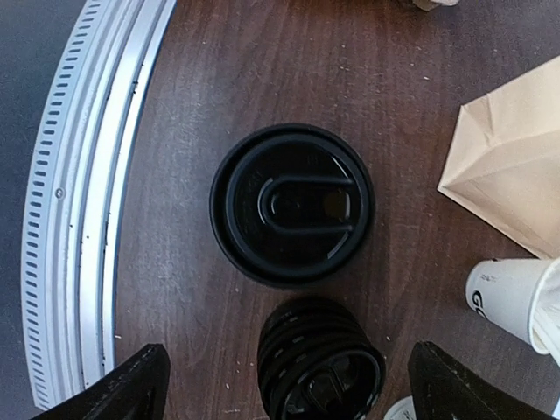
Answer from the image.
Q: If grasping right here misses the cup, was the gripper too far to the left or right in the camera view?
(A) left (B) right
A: A
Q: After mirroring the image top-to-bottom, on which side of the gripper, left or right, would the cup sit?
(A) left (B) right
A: B
